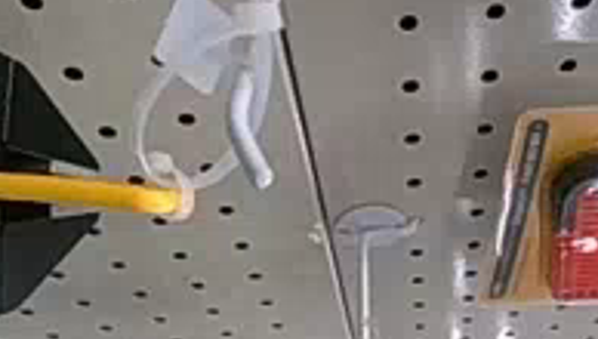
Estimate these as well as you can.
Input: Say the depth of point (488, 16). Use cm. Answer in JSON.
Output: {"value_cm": 22.1}
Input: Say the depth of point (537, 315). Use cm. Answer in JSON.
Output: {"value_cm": 40.0}
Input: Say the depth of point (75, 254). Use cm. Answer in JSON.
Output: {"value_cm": 31.3}
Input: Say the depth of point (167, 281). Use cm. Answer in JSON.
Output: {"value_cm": 33.7}
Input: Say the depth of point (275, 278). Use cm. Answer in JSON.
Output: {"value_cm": 34.2}
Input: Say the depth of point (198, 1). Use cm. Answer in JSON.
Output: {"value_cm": 13.2}
